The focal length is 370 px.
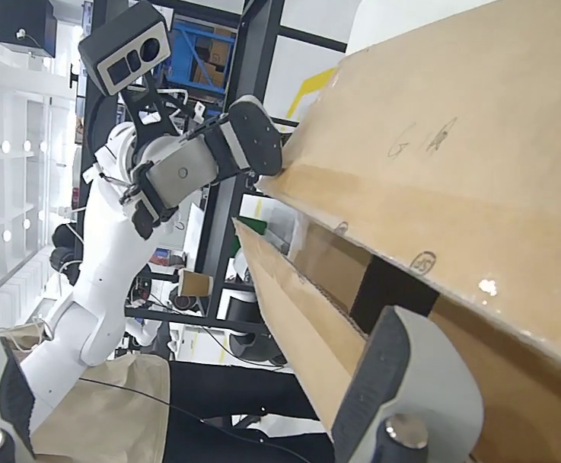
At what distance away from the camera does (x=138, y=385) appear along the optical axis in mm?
852

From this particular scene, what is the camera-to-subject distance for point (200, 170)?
32.6 centimetres

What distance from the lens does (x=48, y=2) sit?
2.935 m

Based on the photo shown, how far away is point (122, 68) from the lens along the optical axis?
28.8 cm

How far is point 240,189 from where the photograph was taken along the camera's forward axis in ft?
2.659

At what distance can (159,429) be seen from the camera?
0.825 meters

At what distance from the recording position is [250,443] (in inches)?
38.48

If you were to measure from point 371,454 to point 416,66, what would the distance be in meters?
0.203

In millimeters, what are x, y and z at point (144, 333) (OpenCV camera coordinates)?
(-661, 506, 1661)

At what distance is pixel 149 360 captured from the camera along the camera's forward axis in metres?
0.918

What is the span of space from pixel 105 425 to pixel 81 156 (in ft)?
2.100

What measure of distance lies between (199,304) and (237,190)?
1.011ft

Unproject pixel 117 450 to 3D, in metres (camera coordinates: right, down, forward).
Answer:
(-0.394, 0.542, 0.776)

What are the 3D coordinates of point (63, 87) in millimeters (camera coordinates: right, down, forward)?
(-2657, -1777, 4374)

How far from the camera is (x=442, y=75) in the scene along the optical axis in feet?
0.632
